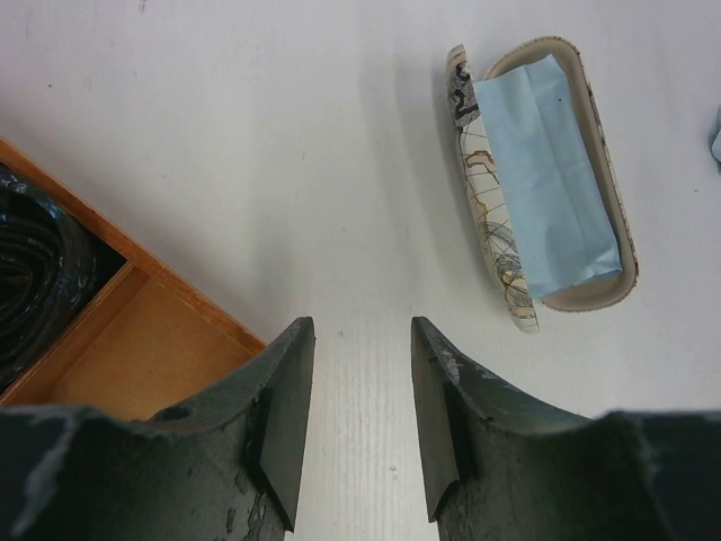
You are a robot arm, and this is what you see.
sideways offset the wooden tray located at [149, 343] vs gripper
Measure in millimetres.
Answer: Left by 104 mm
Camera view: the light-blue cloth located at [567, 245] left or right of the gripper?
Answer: Right
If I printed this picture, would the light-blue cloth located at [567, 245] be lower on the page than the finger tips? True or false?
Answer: False
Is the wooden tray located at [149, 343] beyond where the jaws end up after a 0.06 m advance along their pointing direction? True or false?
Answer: False
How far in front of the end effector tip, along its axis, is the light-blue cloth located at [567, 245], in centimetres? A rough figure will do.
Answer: About 9 cm
